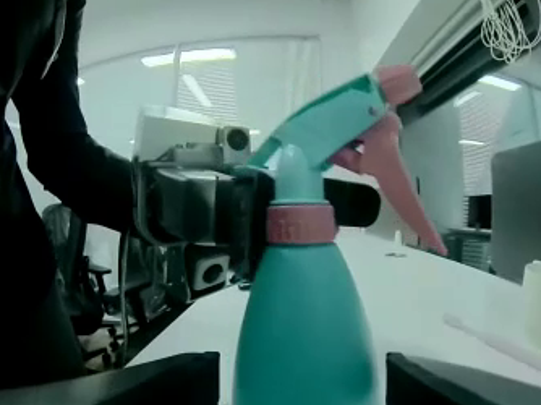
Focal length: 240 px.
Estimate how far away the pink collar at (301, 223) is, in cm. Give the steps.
Physical size ~ 1.5 cm
Edges: (301, 205), (302, 246)
Size in pixels = sqrt((302 - 301)**2 + (246 - 205)**2) = 41 px
Depth = focal length * physical size / size in pixels = 240 * 1.5 / 41 = 8.8 cm
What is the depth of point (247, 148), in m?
0.183
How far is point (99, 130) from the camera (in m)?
1.674
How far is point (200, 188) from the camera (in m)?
0.109
